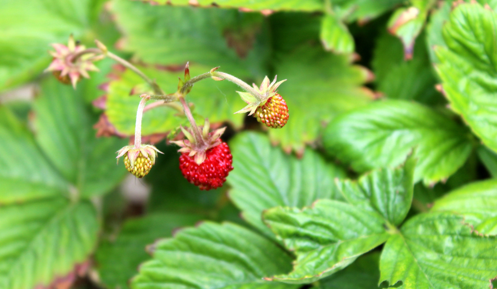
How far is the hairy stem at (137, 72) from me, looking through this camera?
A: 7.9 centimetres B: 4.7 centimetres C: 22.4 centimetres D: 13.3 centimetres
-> D: 13.3 centimetres
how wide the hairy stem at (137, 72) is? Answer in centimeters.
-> 0.1 centimetres
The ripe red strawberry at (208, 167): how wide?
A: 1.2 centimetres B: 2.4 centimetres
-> A: 1.2 centimetres
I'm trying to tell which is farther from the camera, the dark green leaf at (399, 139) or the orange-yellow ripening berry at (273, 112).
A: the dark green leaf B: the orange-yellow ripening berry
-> A: the dark green leaf
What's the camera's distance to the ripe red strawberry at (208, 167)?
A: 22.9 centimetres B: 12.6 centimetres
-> B: 12.6 centimetres
